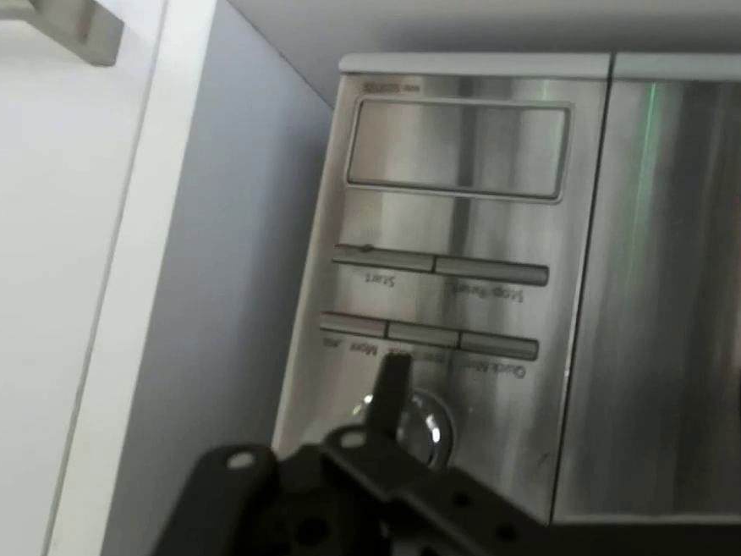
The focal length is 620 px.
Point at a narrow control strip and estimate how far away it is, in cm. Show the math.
Position in the image: (351, 255)
Edges: (333, 252), (547, 276)
Span in the image = sqrt((547 - 333)^2 + (276 - 252)^2) = 215 px
Actual span: about 6.9 cm
Depth = focal length * actual span / span in the image = 620 * 6.9 / 215 = 19.9 cm
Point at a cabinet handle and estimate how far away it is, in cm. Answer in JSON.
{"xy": [92, 26], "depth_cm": 20.8}
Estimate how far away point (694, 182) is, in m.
0.179
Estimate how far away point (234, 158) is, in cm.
23.2
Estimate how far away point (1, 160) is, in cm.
22.3
